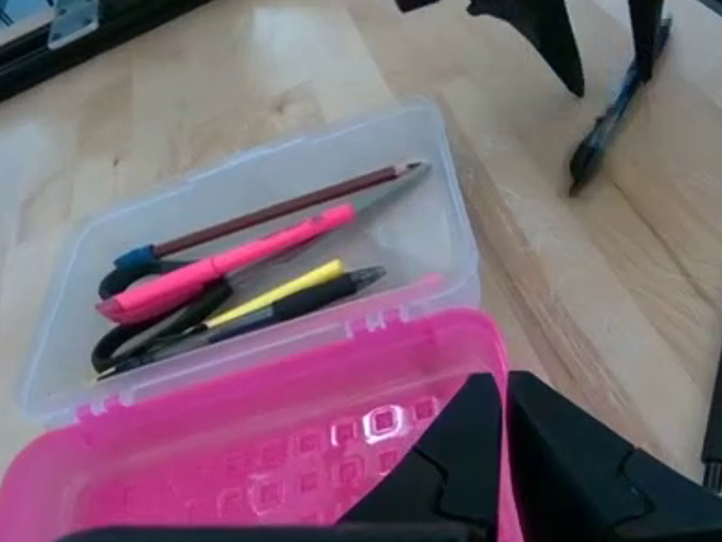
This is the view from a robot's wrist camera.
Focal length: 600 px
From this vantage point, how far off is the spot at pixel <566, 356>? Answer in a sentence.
The range from the camera to the spot at pixel <566, 356> is 24 cm.
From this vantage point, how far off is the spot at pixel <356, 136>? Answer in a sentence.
The range from the camera to the spot at pixel <356, 136> is 35 cm.
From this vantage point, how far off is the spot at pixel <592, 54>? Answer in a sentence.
The range from the camera to the spot at pixel <592, 54> is 35 cm.
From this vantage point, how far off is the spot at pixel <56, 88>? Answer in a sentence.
The range from the camera to the spot at pixel <56, 88> is 61 cm.
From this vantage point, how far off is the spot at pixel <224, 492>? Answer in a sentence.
The range from the camera to the spot at pixel <224, 492> is 26 cm.
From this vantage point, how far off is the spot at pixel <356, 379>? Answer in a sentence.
The range from the camera to the spot at pixel <356, 379> is 26 cm.
